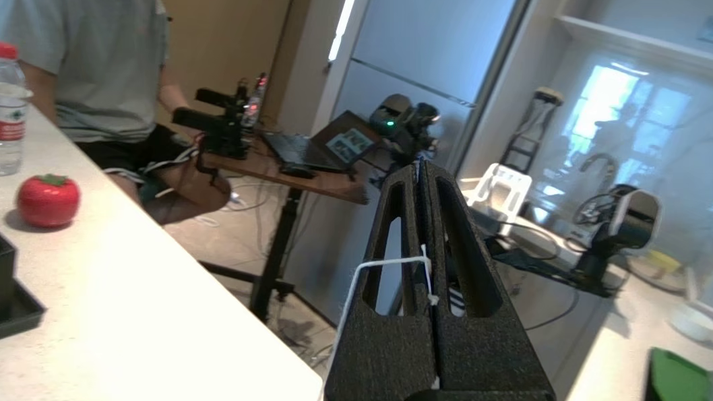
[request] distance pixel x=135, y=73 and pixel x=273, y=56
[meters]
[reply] 1.846 meters
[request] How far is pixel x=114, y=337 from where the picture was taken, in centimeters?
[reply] 49.6 centimeters
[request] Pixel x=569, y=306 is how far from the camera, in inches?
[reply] 49.2 inches
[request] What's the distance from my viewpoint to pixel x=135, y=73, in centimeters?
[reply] 141.3 centimeters
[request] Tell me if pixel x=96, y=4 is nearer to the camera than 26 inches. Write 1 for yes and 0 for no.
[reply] 0
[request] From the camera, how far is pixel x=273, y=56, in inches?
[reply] 123.9 inches
